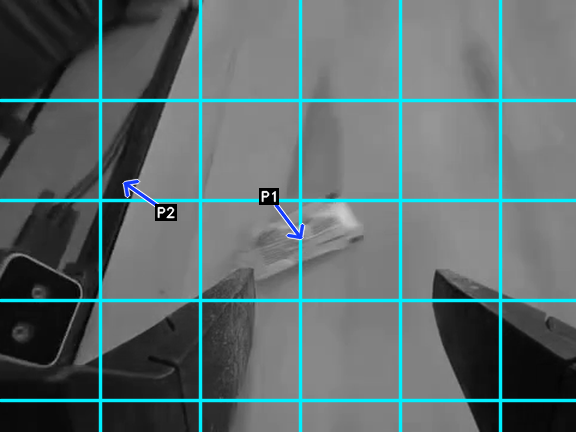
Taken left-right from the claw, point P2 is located 0.140 m left.
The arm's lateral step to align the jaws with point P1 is 0.016 m left.
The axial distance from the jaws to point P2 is 0.164 m.
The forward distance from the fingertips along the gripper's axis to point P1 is 0.091 m.
